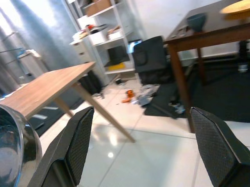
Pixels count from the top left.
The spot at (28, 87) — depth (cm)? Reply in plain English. Looking through the camera, the spot at (28, 87) is about 97.9 cm away.
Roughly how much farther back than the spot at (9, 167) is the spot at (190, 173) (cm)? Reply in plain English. From the camera, the spot at (190, 173) is more distant than the spot at (9, 167) by 60.6 cm.
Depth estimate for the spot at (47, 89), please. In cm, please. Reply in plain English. The distance from the camera to the spot at (47, 89) is 81.5 cm.
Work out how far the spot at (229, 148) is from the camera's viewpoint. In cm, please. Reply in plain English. Seen from the camera, the spot at (229, 148) lies at a depth of 6.8 cm.
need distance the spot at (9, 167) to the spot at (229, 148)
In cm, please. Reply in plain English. In the real scene, the spot at (9, 167) and the spot at (229, 148) are separated by 23.1 cm, point to point.
